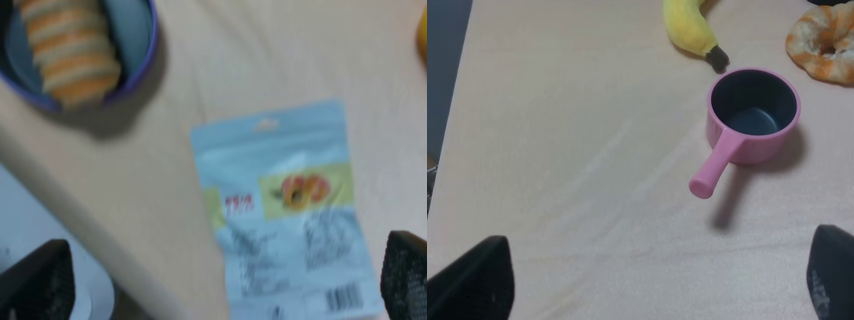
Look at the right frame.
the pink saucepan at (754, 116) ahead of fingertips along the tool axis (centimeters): 29
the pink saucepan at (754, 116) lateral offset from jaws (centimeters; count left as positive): -13
